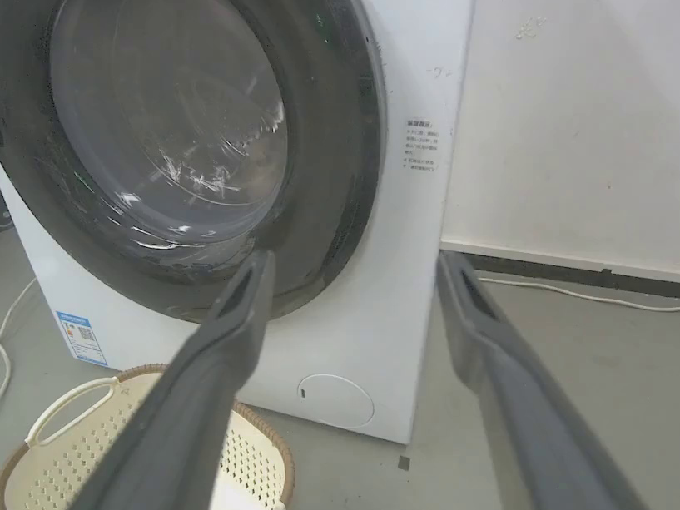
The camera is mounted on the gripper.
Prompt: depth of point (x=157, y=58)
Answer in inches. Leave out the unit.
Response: 17.7

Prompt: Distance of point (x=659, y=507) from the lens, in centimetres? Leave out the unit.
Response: 54.0

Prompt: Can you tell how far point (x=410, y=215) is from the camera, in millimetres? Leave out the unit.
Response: 407

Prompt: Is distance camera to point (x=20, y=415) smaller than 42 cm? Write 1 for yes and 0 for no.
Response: 0

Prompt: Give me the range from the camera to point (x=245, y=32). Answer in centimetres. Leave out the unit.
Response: 38.7

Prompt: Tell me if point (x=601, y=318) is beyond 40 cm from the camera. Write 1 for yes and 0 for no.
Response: 1

